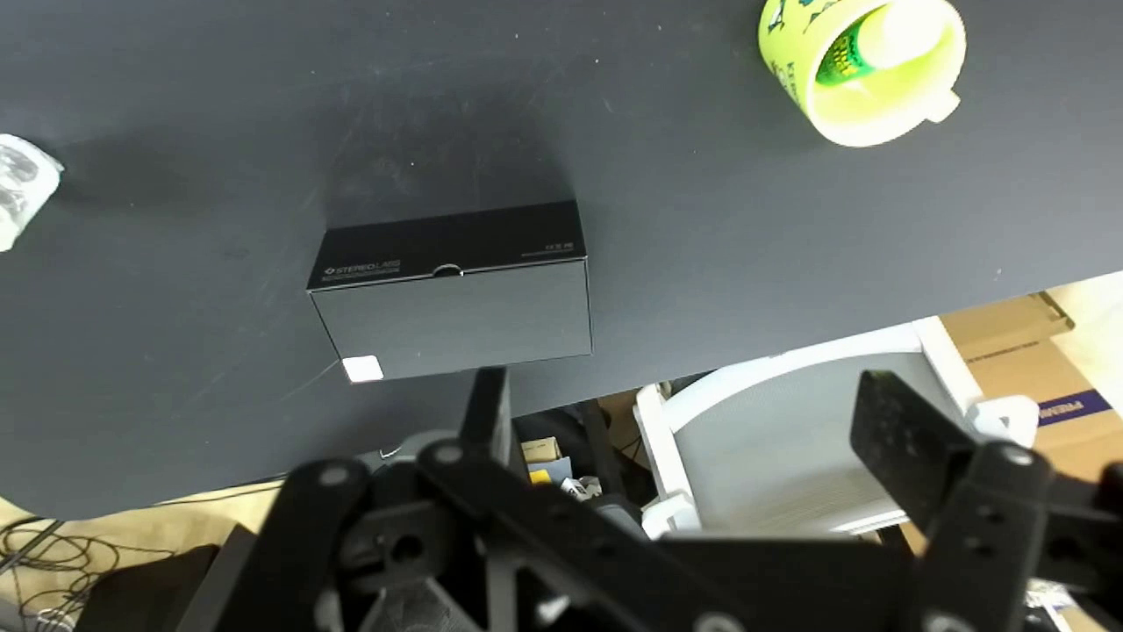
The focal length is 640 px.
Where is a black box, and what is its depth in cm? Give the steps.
Position in the image: (450, 292)
Opposite edges: (316, 309), (586, 277)
Span in the image = sqrt((586 - 316)^2 + (309 - 277)^2) = 272 px
Actual span ≈ 19.7 cm
Depth = focal length * actual span / span in the image = 640 * 19.7 / 272 = 46.4 cm
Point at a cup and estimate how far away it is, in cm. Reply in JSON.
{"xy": [863, 111], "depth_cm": 39.7}
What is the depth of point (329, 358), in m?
0.607
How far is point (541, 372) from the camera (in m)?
0.648
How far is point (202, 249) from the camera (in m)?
0.514
